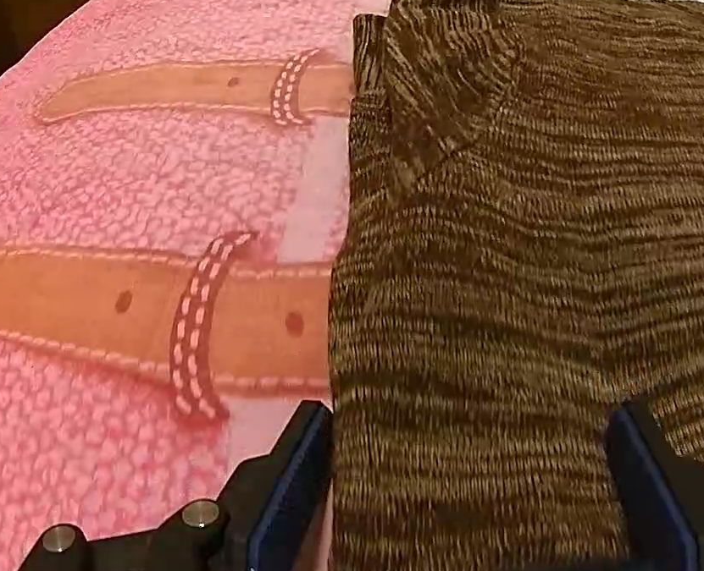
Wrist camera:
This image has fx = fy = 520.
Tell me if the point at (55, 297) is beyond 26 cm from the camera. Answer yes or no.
no
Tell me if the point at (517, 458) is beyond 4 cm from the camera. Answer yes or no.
yes
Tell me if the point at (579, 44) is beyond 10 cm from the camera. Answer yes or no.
yes
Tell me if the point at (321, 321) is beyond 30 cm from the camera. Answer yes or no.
no
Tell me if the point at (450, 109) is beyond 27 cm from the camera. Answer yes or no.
no
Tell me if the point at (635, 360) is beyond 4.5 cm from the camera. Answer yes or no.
yes
